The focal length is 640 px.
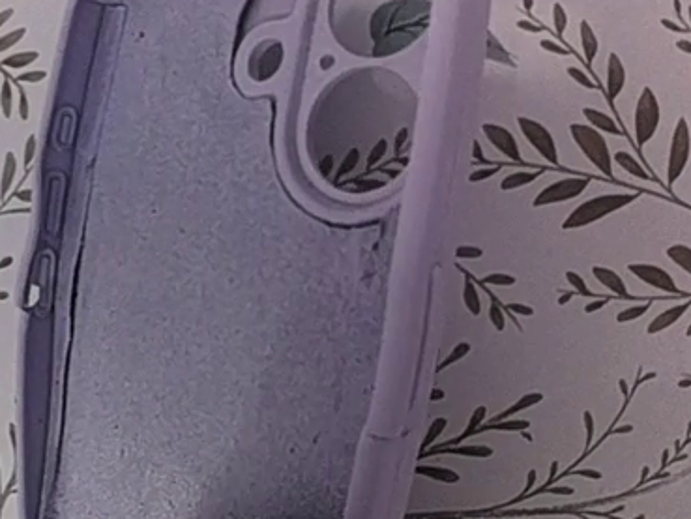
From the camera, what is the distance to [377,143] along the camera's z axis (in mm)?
97

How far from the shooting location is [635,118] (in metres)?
0.09

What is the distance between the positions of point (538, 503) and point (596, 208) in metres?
0.05

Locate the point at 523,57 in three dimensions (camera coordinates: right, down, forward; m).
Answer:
(0.029, -0.032, 0.096)

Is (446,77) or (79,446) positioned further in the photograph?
(79,446)

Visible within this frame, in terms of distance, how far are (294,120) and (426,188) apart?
0.03 m

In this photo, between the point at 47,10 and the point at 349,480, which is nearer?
the point at 349,480

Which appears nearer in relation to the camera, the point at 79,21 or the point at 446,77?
the point at 446,77

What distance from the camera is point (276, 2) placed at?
0.320 ft

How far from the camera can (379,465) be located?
3.11 inches

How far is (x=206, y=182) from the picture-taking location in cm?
9.9

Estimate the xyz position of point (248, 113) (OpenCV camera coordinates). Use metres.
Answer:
(-0.015, -0.023, 0.098)

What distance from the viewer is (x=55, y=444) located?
110 millimetres

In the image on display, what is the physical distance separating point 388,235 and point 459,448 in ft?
0.12

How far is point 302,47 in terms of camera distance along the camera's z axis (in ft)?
0.32

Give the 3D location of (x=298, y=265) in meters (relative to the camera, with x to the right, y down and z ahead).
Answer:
(-0.007, 0.001, 0.094)

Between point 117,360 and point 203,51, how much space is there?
0.06 m

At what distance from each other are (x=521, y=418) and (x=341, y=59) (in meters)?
0.06

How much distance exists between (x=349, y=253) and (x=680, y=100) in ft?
0.20

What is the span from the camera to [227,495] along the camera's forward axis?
0.314ft

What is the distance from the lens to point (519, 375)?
0.324 ft
